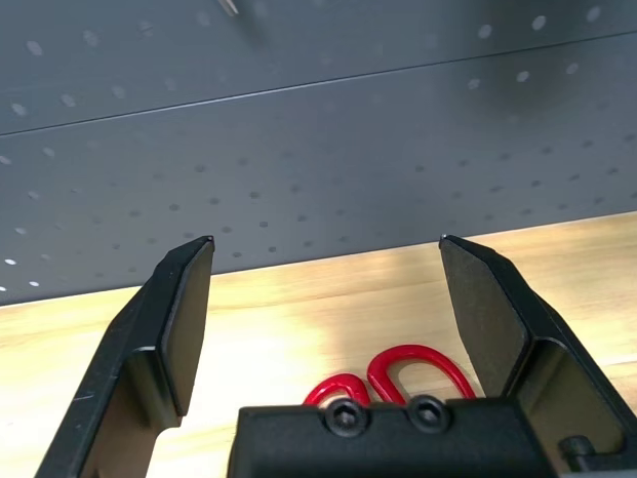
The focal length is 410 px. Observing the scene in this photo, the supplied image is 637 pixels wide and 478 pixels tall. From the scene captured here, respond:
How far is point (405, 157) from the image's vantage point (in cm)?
22.9

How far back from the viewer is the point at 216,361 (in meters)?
0.263

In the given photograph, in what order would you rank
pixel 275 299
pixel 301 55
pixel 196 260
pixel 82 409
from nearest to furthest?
pixel 82 409 < pixel 196 260 < pixel 301 55 < pixel 275 299

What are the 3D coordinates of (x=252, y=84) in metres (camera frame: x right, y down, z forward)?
(-0.033, -0.077, 0.202)

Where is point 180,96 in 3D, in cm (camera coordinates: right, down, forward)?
(-7.0, -7.2, 20.5)

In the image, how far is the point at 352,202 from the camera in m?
0.253

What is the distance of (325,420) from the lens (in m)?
0.060

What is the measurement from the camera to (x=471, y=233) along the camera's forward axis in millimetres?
281

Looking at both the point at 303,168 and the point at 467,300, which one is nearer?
the point at 467,300

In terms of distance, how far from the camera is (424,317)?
0.851ft

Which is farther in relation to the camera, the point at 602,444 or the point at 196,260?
the point at 196,260

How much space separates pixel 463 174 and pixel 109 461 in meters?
0.225

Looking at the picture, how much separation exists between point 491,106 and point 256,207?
14.4 centimetres

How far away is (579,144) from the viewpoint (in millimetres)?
229

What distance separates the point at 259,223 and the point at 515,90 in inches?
6.42

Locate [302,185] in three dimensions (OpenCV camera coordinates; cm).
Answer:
(-1.0, -3.2, 24.1)

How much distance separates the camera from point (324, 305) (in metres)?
0.277

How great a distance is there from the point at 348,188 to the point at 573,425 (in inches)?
7.22

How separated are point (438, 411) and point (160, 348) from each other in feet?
0.171

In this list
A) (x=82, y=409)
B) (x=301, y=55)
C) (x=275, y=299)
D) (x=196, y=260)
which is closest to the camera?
(x=82, y=409)

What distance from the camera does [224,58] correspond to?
192 mm

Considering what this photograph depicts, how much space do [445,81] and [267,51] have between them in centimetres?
8.7

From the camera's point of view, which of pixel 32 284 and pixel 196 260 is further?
pixel 32 284
